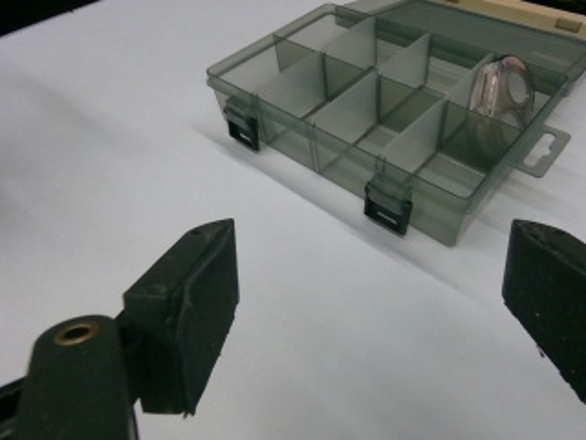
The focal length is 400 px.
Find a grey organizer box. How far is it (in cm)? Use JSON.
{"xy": [414, 46], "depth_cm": 27.3}
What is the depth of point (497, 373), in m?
0.172
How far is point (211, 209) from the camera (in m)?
0.241
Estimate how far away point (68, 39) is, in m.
0.398
